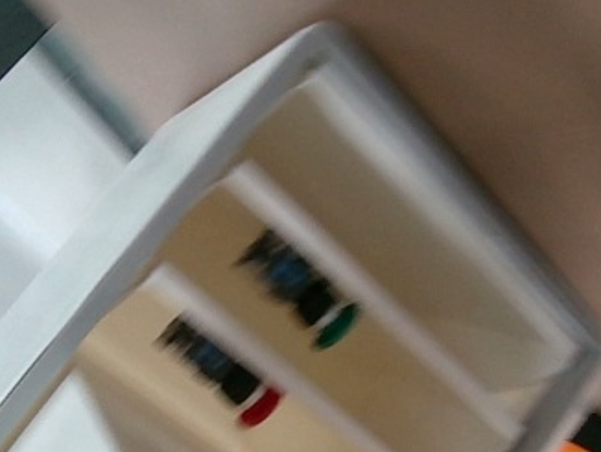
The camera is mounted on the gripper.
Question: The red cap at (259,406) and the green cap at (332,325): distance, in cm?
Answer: Best guess: 6.7 cm.

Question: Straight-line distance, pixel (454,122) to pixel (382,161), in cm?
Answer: Close to 4.8 cm.

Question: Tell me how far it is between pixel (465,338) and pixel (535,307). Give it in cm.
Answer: ~4.8 cm

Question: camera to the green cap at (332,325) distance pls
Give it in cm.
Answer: It's roughly 43.5 cm from the lens.

